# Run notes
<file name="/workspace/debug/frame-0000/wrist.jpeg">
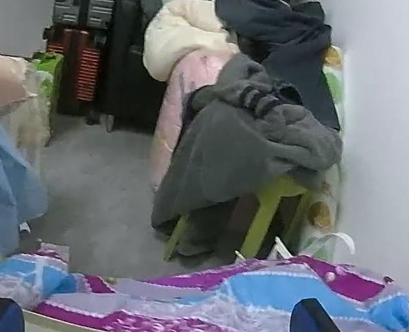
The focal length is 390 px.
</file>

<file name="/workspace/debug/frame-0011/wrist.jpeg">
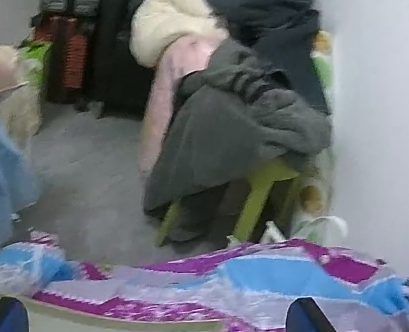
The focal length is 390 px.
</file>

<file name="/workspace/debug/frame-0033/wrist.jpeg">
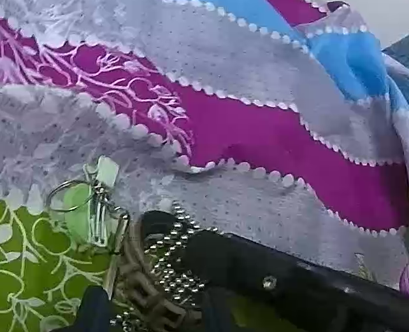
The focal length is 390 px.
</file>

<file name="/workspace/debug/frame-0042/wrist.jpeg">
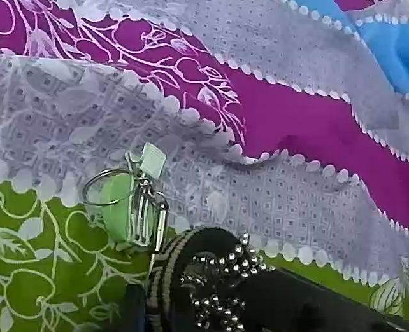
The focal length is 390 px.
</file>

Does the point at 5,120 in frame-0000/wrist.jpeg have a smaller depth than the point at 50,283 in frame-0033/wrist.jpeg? no
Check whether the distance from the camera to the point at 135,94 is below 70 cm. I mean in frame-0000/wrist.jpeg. no
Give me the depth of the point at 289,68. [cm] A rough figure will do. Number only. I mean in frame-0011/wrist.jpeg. 109
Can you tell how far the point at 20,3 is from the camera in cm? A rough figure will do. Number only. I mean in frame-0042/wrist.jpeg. 13
